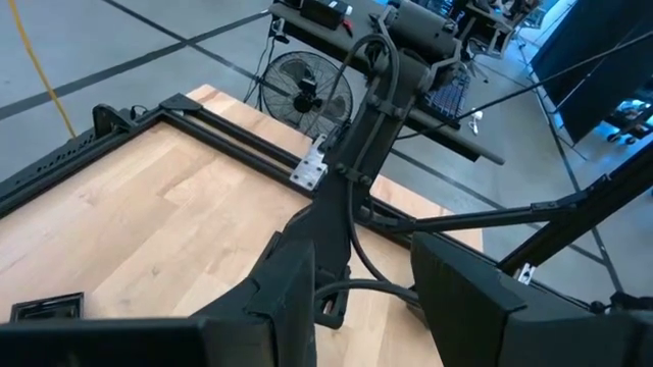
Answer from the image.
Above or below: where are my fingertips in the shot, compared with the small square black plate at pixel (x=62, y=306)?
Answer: In the shot, the fingertips are above the small square black plate at pixel (x=62, y=306).
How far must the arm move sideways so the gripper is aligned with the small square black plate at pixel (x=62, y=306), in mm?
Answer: Measured left/right from the fingertips, the small square black plate at pixel (x=62, y=306) sits 314mm left.
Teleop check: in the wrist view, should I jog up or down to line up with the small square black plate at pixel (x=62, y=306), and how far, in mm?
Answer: In the eye-in-hand camera, the up/down gap between the gripper's aim and the small square black plate at pixel (x=62, y=306) is 199mm down.
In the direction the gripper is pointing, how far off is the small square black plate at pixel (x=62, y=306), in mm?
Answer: The approach depth from the fingertips to the small square black plate at pixel (x=62, y=306) is about 205mm.
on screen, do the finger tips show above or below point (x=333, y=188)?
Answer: In the image, the finger tips are below point (x=333, y=188).
